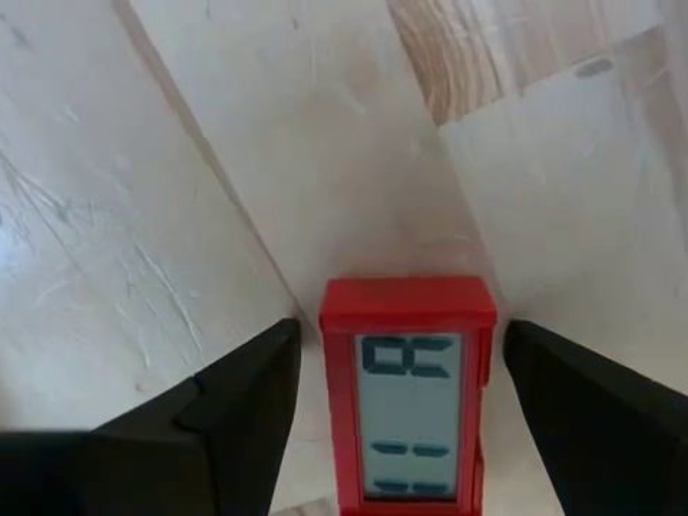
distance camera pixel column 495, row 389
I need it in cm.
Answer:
10.5
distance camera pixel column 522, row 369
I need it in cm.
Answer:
9.7
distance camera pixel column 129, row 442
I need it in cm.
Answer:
4.4
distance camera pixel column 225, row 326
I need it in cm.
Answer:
10.5
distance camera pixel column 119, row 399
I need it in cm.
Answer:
11.6
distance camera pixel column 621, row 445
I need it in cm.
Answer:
6.6
